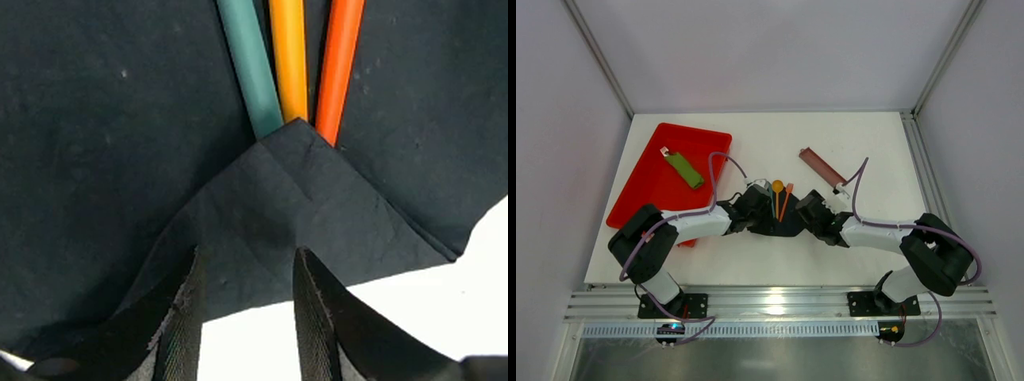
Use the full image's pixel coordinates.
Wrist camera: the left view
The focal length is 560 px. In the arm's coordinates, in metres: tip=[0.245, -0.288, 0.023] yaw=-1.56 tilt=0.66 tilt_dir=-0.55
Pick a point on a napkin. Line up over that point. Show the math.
Napkin: pixel (294, 196)
Going straight down, the gripper lands at: (235, 253)
Gap right in the image ≈ 0.015 m
Gap up in the image ≈ 0.017 m
Image right, in the arm's axes = (cos(yaw), sin(yaw)) = (cos(-1.56), sin(-1.56)) = (0.011, -1.000)
Image up, in the arm's axes = (-sin(yaw), cos(yaw)) = (1.000, 0.011)
Move = gap right · image right + gap up · image up = 0.015 · (0.011, -1.000) + 0.017 · (1.000, 0.011) = (0.017, -0.015) m
New position = tip + move = (0.245, -0.288) + (0.017, -0.015) = (0.262, -0.303) m
Length of the move = √(0.017² + (-0.015)²) = 0.023 m
Lined up before moving (within 0.02 m)? 0.023 ≥ 0.02, so no
